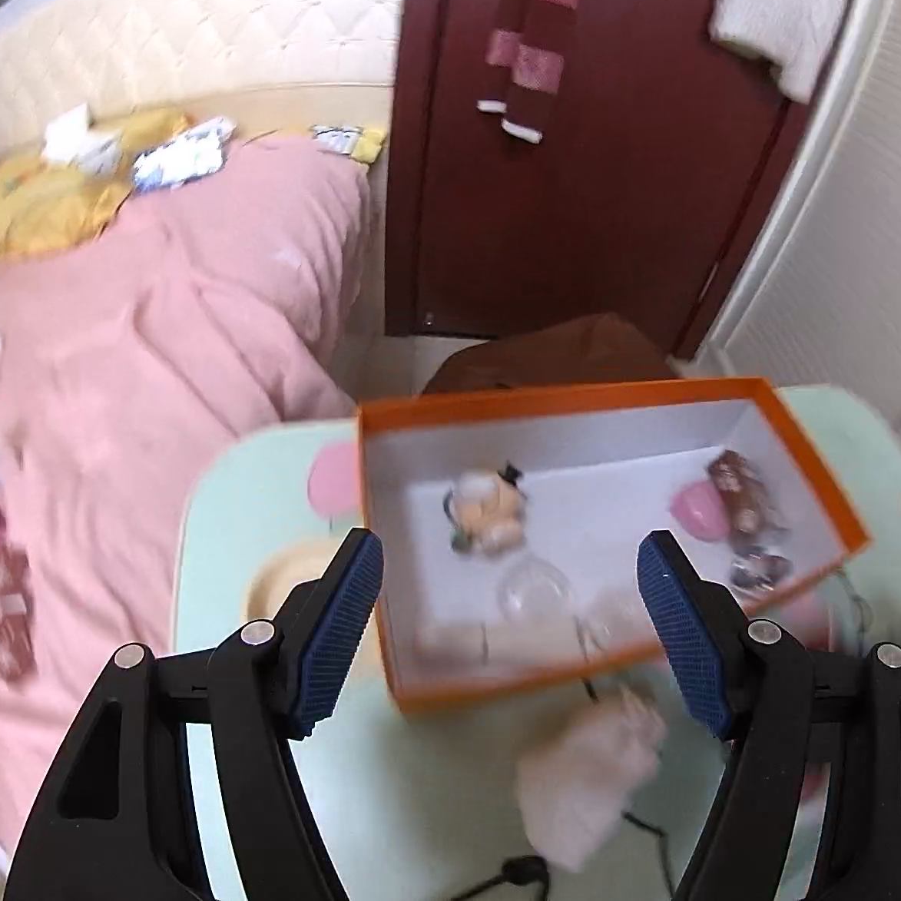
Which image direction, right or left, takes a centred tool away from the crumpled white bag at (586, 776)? Left.
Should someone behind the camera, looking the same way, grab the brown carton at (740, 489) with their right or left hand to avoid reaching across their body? Right.
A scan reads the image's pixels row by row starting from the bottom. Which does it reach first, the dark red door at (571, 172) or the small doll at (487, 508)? The small doll.
